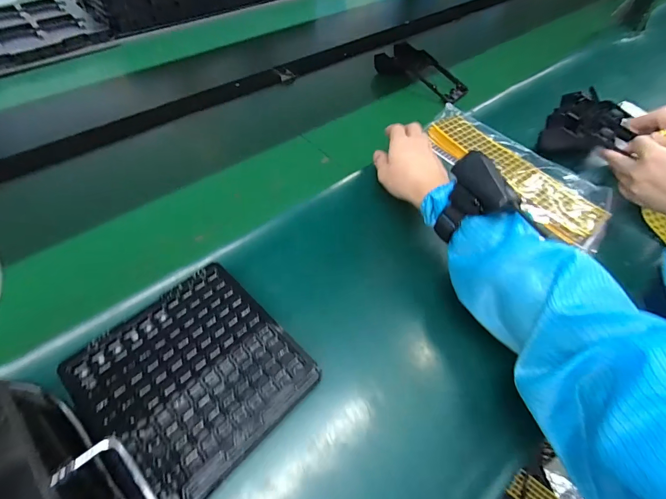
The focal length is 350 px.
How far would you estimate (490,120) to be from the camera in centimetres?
61.7

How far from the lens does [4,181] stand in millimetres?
484

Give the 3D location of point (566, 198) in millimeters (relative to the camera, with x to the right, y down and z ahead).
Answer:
(312, -68, 473)

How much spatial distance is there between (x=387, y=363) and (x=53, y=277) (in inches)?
14.81

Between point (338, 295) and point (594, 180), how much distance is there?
41.8 cm

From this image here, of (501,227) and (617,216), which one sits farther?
(617,216)

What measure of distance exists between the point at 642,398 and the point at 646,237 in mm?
356

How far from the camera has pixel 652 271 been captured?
43.6 centimetres

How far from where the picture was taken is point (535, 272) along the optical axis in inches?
11.40

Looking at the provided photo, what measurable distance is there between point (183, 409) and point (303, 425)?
11.9 cm

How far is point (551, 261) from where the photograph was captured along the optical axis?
0.28 m

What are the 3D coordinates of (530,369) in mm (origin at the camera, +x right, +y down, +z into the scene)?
(160, 97, 286)

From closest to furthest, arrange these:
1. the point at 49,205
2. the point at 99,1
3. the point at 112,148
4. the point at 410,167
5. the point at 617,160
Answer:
the point at 410,167
the point at 617,160
the point at 49,205
the point at 112,148
the point at 99,1

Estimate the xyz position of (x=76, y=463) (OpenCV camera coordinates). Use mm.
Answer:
(-163, 137, 226)

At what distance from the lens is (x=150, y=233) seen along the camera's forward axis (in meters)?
0.46

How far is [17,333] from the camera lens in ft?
1.16

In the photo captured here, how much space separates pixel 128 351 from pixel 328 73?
2.118 feet

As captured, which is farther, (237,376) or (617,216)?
(617,216)

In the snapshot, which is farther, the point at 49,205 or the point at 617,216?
the point at 49,205

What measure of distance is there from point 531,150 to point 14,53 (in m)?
0.97

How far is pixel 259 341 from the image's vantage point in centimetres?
32.8

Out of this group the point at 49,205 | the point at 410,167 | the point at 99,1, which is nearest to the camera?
the point at 410,167

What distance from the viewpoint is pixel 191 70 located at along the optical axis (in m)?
1.04
